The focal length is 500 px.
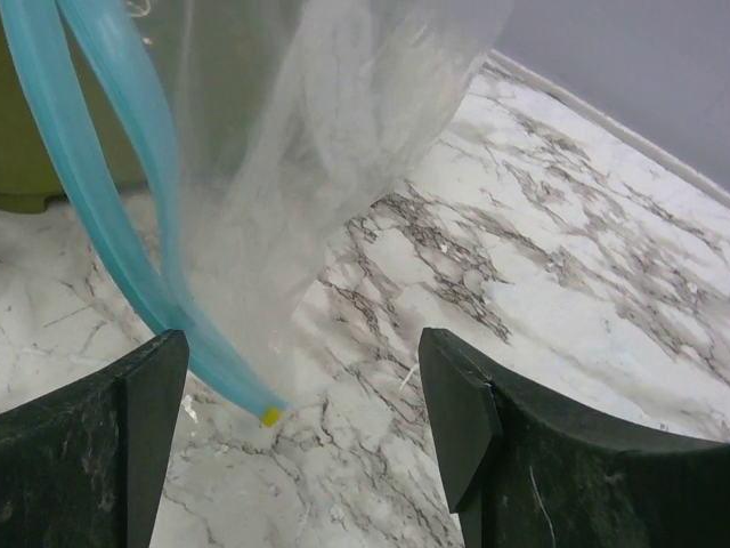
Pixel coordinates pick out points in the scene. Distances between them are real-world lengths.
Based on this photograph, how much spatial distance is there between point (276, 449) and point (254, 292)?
0.108 m

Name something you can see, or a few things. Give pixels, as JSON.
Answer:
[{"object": "zipper", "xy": [124, 217]}]

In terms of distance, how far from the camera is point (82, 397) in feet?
0.285

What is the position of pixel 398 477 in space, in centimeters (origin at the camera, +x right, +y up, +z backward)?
(1.8, -10.9, -26.5)

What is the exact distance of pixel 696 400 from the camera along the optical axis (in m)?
0.339

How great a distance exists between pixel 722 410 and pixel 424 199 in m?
0.255

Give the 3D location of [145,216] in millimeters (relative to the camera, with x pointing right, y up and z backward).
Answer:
(-163, 43, -355)

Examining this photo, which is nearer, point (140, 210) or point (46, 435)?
point (46, 435)

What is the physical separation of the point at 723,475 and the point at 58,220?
0.392 metres

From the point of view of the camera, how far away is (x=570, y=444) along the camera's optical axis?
0.067 m

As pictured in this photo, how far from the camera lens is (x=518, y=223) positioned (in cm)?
43.1

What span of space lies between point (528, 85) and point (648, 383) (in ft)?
1.362

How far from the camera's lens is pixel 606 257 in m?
0.423

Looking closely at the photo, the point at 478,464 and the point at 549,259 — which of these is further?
the point at 549,259

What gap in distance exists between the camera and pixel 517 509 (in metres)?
0.081

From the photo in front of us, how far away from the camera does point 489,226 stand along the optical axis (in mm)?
421

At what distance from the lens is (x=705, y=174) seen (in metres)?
0.553

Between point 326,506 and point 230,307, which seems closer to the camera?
point 326,506
